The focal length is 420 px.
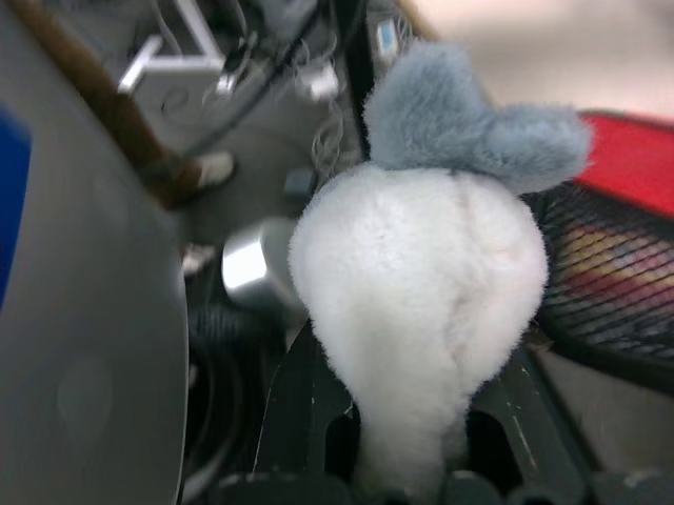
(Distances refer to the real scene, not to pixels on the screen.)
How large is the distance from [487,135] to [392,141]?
0.048ft

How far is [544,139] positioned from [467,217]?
0.019m

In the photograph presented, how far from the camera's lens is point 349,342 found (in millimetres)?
61

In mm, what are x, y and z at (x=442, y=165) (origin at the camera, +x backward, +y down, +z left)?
(-67, -14, -18)

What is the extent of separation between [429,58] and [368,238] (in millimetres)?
29

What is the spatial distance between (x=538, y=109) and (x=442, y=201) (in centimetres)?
2.3

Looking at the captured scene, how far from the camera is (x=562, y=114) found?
6.4 centimetres

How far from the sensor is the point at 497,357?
0.062 m

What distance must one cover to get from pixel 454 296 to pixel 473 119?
28 millimetres

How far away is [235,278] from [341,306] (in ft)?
0.908

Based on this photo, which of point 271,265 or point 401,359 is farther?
point 271,265

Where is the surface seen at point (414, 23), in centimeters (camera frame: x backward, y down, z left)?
(-29.7, -16.6, -6.0)

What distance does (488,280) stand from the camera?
60mm

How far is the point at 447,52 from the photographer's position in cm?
6.2

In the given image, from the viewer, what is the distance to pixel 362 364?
60 mm

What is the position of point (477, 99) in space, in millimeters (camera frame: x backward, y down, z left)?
(-64, -24, -23)

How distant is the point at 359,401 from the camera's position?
0.061 metres

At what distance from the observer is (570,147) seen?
0.215 ft

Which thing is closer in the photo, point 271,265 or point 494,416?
point 494,416

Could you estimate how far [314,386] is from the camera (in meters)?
0.062
